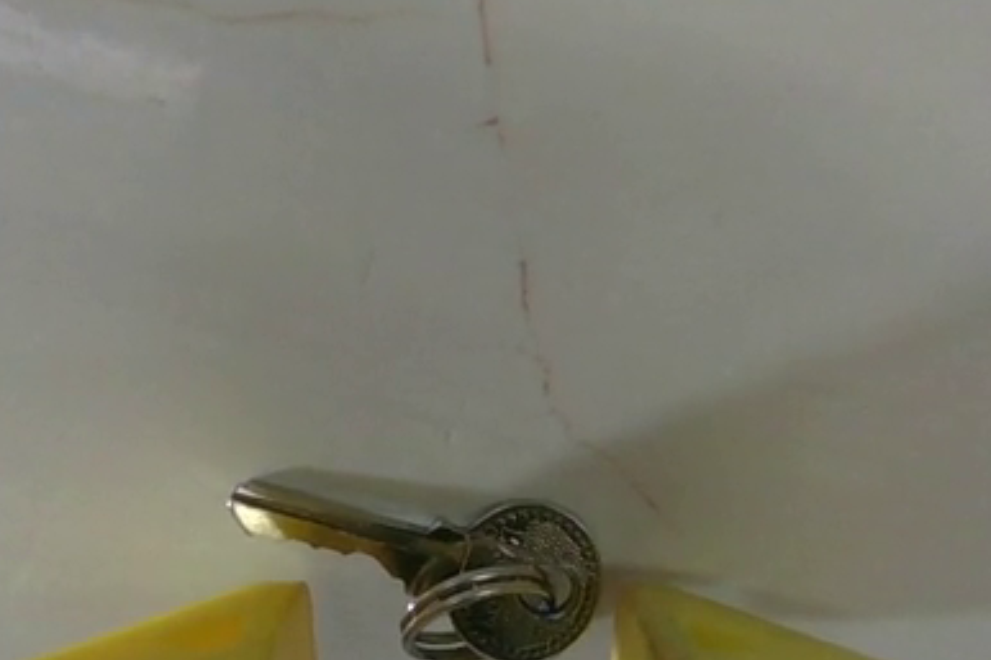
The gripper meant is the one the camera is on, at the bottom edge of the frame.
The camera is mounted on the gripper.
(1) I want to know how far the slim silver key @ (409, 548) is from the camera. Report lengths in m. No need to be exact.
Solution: 0.09
